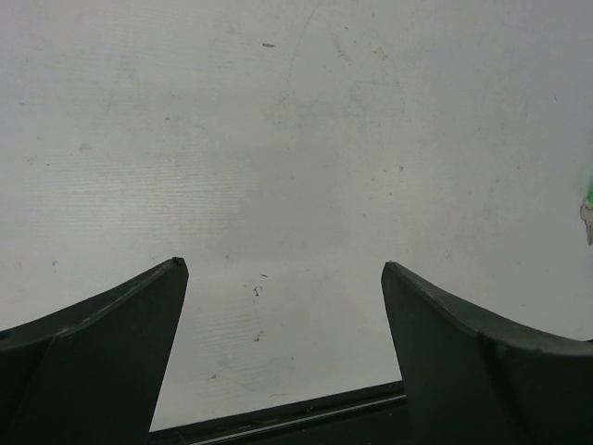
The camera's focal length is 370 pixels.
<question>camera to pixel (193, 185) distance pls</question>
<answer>approx. 32.1 cm</answer>
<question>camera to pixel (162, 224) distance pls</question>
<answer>approx. 31.2 cm</answer>
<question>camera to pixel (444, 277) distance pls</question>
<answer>approx. 39.4 cm</answer>
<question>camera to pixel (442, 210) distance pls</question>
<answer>approx. 39.8 cm</answer>
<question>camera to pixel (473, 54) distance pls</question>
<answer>approx. 42.4 cm</answer>
